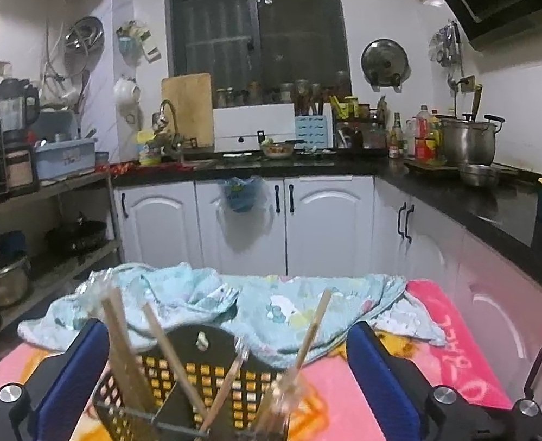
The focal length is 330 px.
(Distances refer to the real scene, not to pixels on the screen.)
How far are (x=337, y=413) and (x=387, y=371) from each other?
1.079 feet

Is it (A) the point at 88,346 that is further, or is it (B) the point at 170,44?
(B) the point at 170,44

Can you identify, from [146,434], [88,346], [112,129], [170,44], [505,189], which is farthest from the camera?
[170,44]

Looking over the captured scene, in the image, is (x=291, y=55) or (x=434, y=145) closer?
(x=434, y=145)

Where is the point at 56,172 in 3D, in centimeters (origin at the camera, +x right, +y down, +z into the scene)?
(-87.8, -20.9, 116.2)

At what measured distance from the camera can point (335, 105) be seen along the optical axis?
6.040 ft

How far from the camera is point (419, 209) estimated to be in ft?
3.088

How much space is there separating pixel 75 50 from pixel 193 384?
1946 mm

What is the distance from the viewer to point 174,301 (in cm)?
54.3

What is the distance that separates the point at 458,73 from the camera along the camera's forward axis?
1451 millimetres

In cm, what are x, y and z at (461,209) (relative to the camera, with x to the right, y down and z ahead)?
(41.1, -2.7, 63.0)

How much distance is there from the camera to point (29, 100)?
944mm

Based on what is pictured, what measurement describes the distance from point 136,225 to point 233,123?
86.4 cm

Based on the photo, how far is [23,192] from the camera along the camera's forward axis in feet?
3.036

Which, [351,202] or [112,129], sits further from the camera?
[112,129]

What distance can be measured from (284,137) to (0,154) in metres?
1.510

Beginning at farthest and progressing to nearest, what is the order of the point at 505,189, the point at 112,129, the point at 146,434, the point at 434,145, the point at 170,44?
the point at 170,44 > the point at 112,129 > the point at 434,145 > the point at 505,189 > the point at 146,434

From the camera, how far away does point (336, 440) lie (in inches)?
12.30

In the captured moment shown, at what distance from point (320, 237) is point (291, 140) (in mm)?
651

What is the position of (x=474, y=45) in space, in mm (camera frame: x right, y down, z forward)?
(941, -780, 1138)

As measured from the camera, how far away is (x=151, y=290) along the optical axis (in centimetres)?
62.0

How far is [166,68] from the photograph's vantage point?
1.902m

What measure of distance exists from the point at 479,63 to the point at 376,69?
0.684 m
